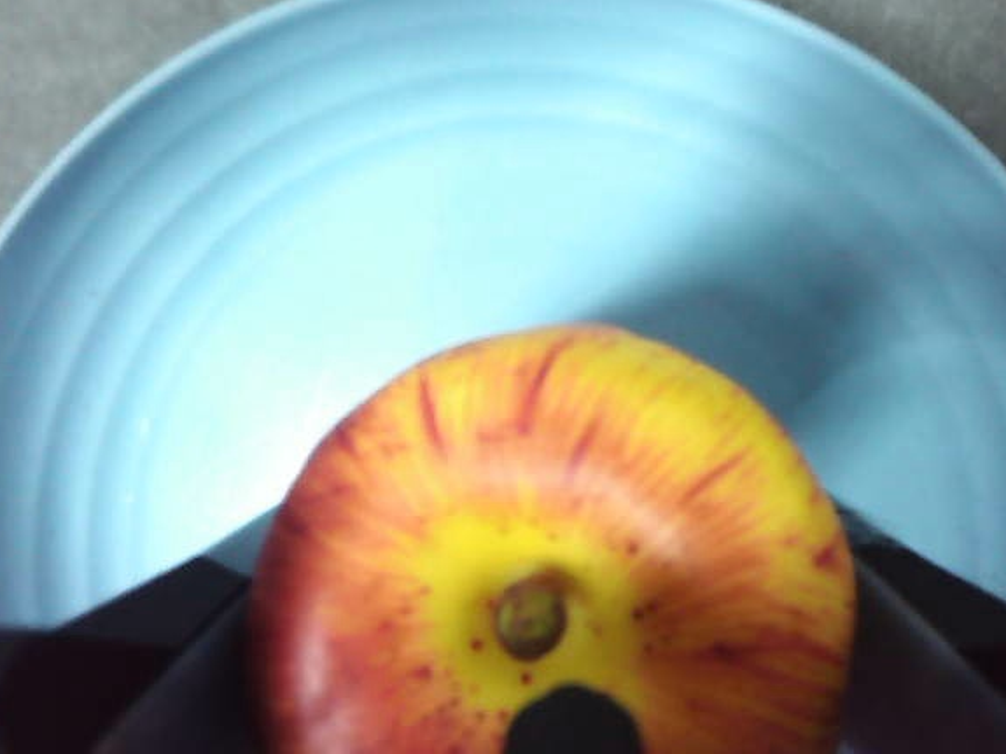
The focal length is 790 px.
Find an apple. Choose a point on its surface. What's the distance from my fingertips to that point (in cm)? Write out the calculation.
Where the fingertips would meet: at (559, 484), depth ≈ 13.4 cm
Apple: at (555, 553), depth ≈ 8.1 cm
Forward = object depth - fingertip depth = 8.1 - 13.4 = -5.3 cm
Right of the fingertips ≈ 0.0 cm
Down from the fingertips ≈ -0.3 cm
Total distance = sqrt(forward^2 + right^2 + down^2) = sqrt((-5.3)^2 + 0.0^2 + (-0.3)^2) = 5.3 cm
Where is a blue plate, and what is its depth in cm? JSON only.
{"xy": [338, 212], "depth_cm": 14.5}
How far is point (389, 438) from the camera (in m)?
0.085
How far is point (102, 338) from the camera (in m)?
0.141
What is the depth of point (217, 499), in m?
0.148
